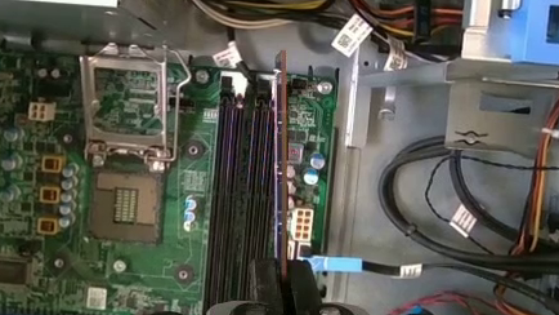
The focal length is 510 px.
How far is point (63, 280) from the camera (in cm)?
30.7
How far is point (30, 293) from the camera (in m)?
0.31
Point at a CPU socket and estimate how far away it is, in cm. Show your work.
Location: (124, 209)
Opposite edges: (90, 205), (162, 209)
Apparent size = √((162 - 90)² + (209 - 205)²) = 72 px
True size ≈ 4.3 cm
Distance from the camera = focal length · true size / apparent size = 510 · 4.3 / 72 = 30.5 cm
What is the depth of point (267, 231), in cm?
29.9
